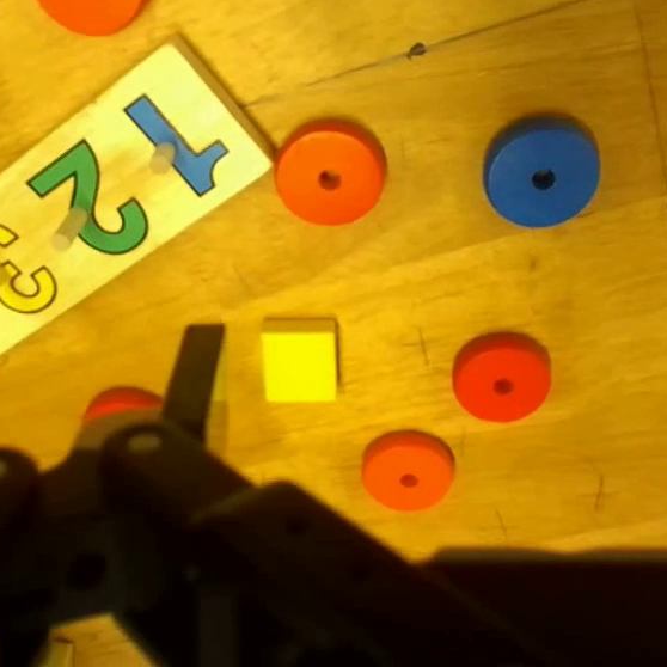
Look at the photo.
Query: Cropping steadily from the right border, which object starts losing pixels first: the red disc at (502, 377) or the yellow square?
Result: the red disc
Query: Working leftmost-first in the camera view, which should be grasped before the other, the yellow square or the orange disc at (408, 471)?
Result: the yellow square
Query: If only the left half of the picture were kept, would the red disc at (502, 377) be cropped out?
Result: yes
